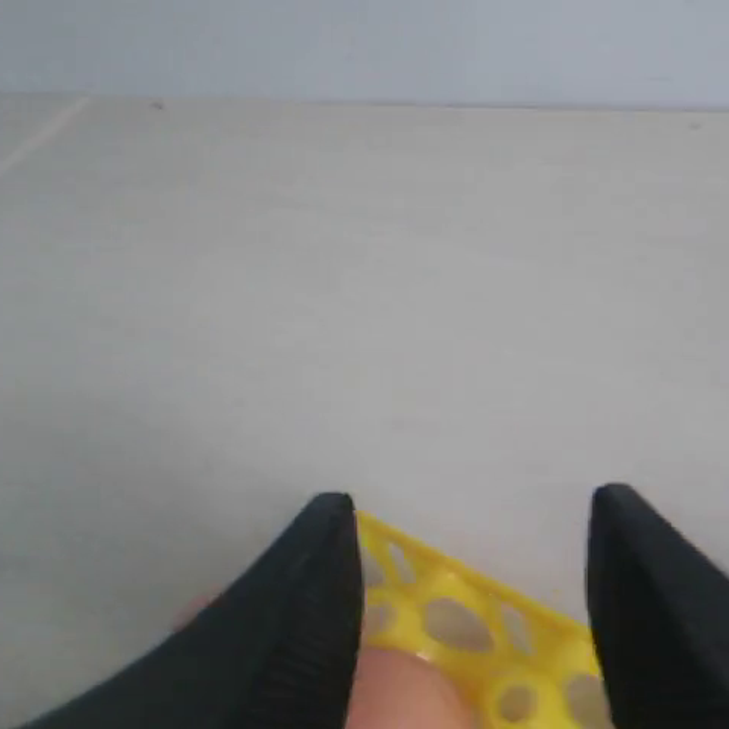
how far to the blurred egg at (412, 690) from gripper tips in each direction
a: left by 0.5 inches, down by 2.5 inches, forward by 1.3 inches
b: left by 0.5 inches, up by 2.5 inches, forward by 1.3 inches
a
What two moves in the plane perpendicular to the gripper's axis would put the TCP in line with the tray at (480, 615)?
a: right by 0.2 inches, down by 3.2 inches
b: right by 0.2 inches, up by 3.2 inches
a
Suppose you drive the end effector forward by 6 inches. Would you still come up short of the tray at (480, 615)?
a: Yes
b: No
b
